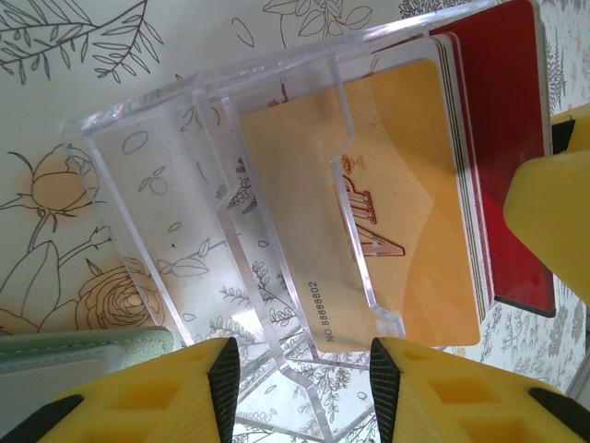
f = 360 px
Query: aligned with the red card located at [507, 138] within 49 millimetres? (Y/N)
Result: N
Query: depth of the red card located at [507, 138]
Give it in mm.
Result: 92 millimetres
